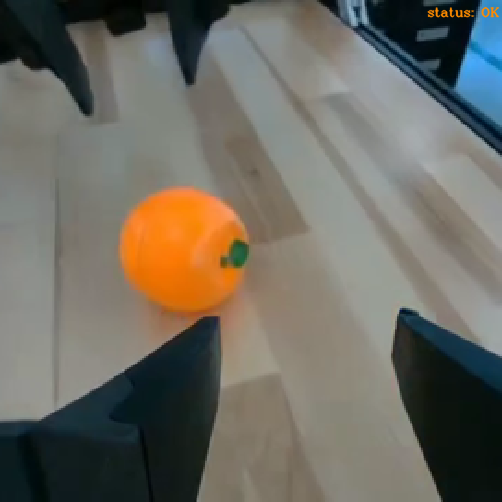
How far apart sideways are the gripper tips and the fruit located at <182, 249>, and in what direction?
left 1.7 inches
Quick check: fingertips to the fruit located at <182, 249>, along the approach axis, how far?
3.1 inches
